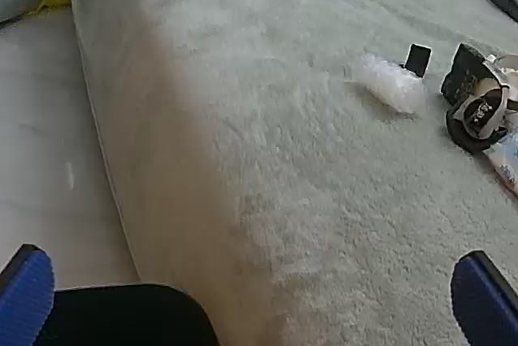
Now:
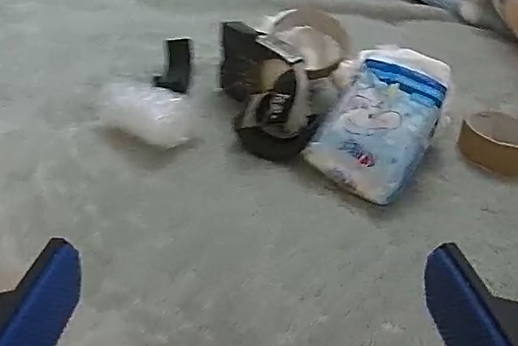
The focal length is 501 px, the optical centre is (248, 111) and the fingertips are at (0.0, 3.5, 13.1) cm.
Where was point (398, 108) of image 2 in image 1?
out of view
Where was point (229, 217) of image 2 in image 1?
[425, 168]
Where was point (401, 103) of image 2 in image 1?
out of view
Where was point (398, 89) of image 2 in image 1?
out of view
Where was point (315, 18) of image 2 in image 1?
out of view
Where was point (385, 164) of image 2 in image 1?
out of view
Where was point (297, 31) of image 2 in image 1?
[509, 72]
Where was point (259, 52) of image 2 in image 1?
[480, 71]
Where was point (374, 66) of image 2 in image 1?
out of view
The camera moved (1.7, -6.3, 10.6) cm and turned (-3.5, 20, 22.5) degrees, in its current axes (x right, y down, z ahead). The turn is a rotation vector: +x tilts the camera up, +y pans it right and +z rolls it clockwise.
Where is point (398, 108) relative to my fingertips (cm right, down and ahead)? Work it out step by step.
In image 1: out of view, so can't triangulate
Estimated depth ≈ 26.1 cm
Right of the camera ≈ 8.1 cm
Down from the camera ≈ -0.1 cm
Offset = (right, down, depth) - fingertips = (8.1, -0.1, 26.1) - (0.0, 3.5, 13.1) = (8.1, -3.6, 13.0) cm
Would the fingertips close on that exact spot? no
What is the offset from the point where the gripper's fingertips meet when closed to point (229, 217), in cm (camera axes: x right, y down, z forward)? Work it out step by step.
In image 1: (425, 168)
Lens distortion: small
With the camera's turn undone = (425, 168) rotated by (3.5, -20, -22.5) degrees = (249, 100)
Disparity in y = 100 - 217 = -117 px
Pixels from centre = 100 - 111 = -11 px
Depth = (focal length × move down - pixels from centre × move ahead) / disparity = (501 × (-6.3) - (-11) × 10.6) / (-117) = (-3156.3 - (-116.6)) / (-117) = -3039.7 / (-117) = 26.0 cm
Right of the camera = (x - centre x) × depth / focal length = (229 - 248) × 26.0 / 501 = -1.0 cm
Down from the camera = (y - centre y) × depth / focal length = (217 - 111) × 26.0 / 501 = 5.5 cm
Offset = (right, down, depth) - fingertips = (-1.0, 5.5, 26.0) - (0.0, 3.5, 13.1) = (-1.0, 2.0, 12.9) cm
Would the fingertips close on that exact spot? no
